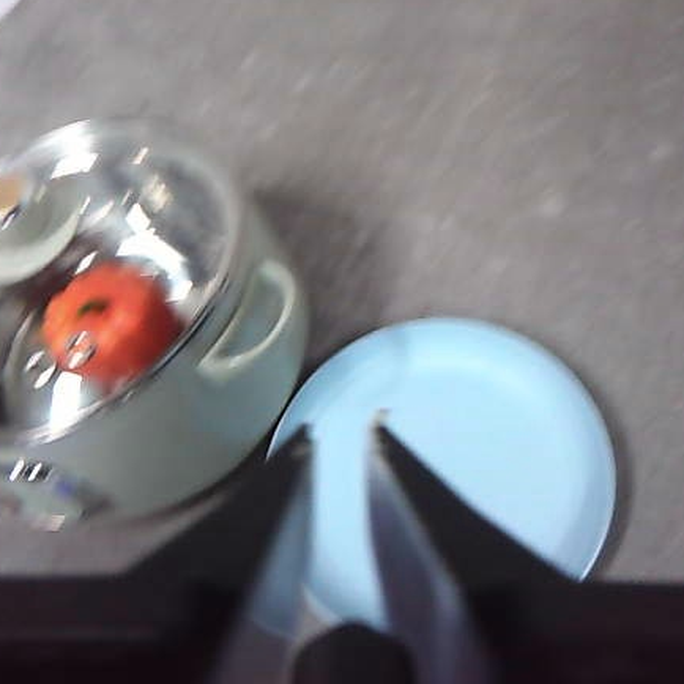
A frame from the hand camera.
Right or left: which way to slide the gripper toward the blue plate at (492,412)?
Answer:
right
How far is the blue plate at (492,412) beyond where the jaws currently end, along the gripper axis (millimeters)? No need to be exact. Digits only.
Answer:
269
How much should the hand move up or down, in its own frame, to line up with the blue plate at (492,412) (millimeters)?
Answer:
149 down
